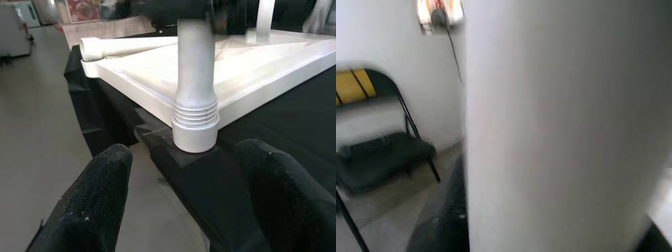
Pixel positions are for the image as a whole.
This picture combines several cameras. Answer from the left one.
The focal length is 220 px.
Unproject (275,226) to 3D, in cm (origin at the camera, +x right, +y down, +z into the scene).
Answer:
(3.5, 3.3, 7.0)

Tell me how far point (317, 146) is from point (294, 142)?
2.4 cm

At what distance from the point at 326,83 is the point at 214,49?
305 mm

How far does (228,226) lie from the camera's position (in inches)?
6.99

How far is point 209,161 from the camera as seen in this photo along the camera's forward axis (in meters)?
0.242

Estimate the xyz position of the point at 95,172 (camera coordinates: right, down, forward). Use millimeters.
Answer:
(-25, 16, 73)

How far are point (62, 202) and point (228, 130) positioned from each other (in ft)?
0.810

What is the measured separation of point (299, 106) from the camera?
0.318m

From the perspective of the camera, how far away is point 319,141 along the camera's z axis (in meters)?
0.252

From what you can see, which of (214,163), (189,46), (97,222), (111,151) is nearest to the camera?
(97,222)

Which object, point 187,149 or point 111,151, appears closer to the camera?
point 111,151

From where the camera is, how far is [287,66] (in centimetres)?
36.1

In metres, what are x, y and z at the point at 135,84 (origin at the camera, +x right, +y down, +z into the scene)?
(-0.051, -0.065, 0.336)

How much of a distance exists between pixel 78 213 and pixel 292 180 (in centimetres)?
6.4

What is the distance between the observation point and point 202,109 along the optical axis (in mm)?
220

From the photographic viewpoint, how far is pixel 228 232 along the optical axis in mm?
173

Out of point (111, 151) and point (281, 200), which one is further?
point (111, 151)

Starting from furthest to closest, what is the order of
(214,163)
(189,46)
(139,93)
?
(139,93)
(214,163)
(189,46)

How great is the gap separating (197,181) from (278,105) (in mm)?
192

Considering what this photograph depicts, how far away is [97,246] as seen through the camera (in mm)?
60

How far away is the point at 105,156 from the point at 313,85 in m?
0.410

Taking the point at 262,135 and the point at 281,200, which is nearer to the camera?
the point at 281,200

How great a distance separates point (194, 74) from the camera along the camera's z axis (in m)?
0.200
